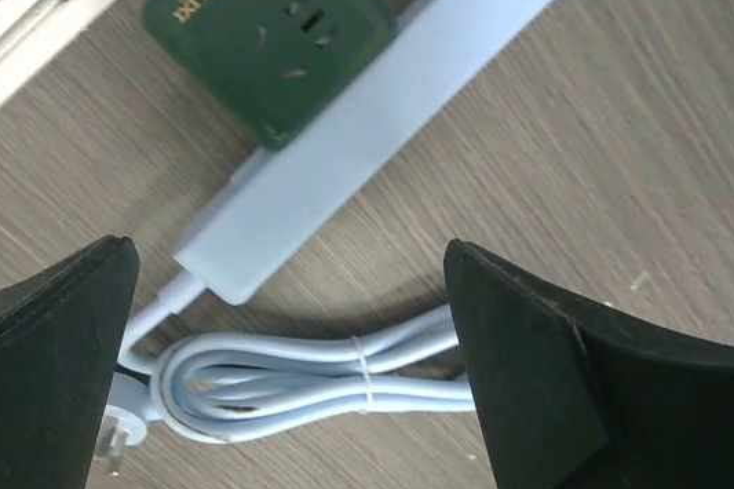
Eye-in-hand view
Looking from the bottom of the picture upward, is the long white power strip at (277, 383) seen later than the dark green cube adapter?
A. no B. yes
A
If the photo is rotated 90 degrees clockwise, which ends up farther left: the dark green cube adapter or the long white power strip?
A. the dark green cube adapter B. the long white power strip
B
